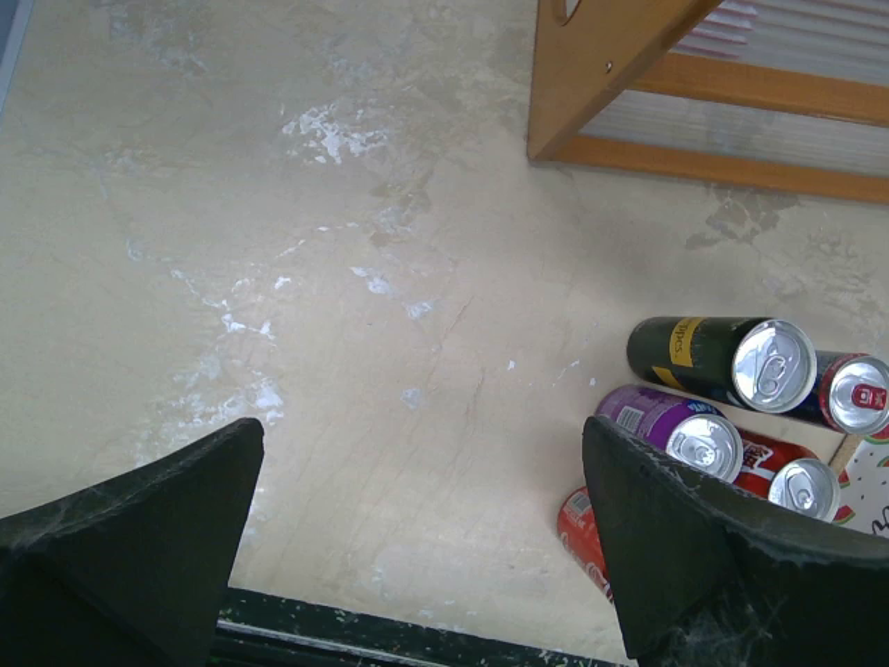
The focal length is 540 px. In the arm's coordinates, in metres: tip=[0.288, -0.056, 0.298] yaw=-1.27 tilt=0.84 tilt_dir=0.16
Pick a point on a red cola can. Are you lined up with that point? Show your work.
Red cola can: pixel (785, 473)
Spot straight below the gripper: (384, 370)
Gap right in the image ≈ 0.259 m
Gap up in the image ≈ -0.064 m
Image right, in the arm's axes = (cos(yaw), sin(yaw)) = (cos(-1.27), sin(-1.27)) = (0.296, -0.955)
Image up, in the arm's axes = (-sin(yaw), cos(yaw)) = (0.955, 0.296)
Move = gap right * image right + gap up * image up = 0.259 * (0.296, -0.955) + (-0.064) * (0.955, 0.296) = (0.016, -0.266) m
Goal = tip + move = (0.288, -0.056) + (0.016, -0.266) = (0.304, -0.322) m
Distance to move = sqrt(0.016^2 + (-0.266)^2) = 0.266 m
Lined up (within 0.02 m)? 0.266 >= 0.02, so no
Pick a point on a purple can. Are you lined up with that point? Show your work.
Purple can: pixel (684, 427)
Spot straight below the gripper: (384, 370)
Gap right in the image ≈ 0.187 m
Gap up in the image ≈ -0.032 m
Image right, in the arm's axes = (cos(yaw), sin(yaw)) = (cos(-1.27), sin(-1.27)) = (0.296, -0.955)
Image up, in the arm's axes = (-sin(yaw), cos(yaw)) = (0.955, 0.296)
Move = gap right * image right + gap up * image up = 0.187 * (0.296, -0.955) + (-0.032) * (0.955, 0.296) = (0.025, -0.188) m
Goal = tip + move = (0.288, -0.056) + (0.025, -0.188) = (0.313, -0.244) m
Distance to move = sqrt(0.025^2 + (-0.188)^2) = 0.190 m
Lined up (within 0.02 m)? 0.190 >= 0.02, so no
